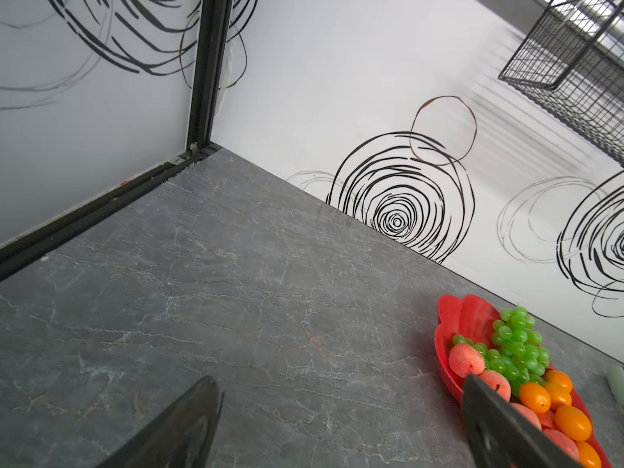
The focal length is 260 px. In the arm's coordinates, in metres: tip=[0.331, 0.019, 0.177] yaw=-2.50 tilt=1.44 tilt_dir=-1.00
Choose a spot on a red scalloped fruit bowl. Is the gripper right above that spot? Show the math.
Red scalloped fruit bowl: at (467, 316)
Where the gripper would land: below the picture
Offset right in the picture ≈ 0.293 m
Offset up in the picture ≈ 0.229 m
Picture right, in the arm's axes = (cos(yaw), sin(yaw)) = (cos(-2.50), sin(-2.50)) = (-0.801, -0.598)
Picture up, in the arm's axes = (-sin(yaw), cos(yaw)) = (0.598, -0.801)
Move = offset right × picture right + offset up × picture up = 0.293 × (-0.801, -0.598) + 0.229 × (0.598, -0.801) = (-0.098, -0.359) m
Goal = tip + move = (0.331, 0.019) + (-0.098, -0.359) = (0.233, -0.340) m
Length of the move = √((-0.098)² + (-0.359)²) = 0.372 m
Lined up (within 0.02 m)? 0.372 ≥ 0.02, so no
